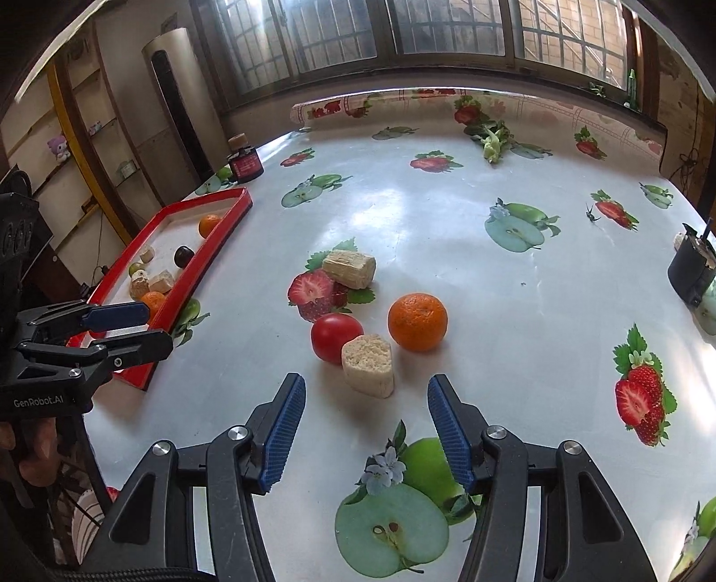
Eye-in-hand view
In this photo, of the tomato at (331, 330) and the red-rimmed tray, the more distant one is the red-rimmed tray.
As the crow flies, the red-rimmed tray at (172, 227) to the tomato at (331, 330) is forty-one centimetres.
Measured across, the beige wood chunk at (349, 267) comes to three centimetres.
Along the camera's viewing axis, the beige wood chunk at (349, 267) is twenty centimetres out.
The overall length of the beige wood chunk at (349, 267) works out to four centimetres.
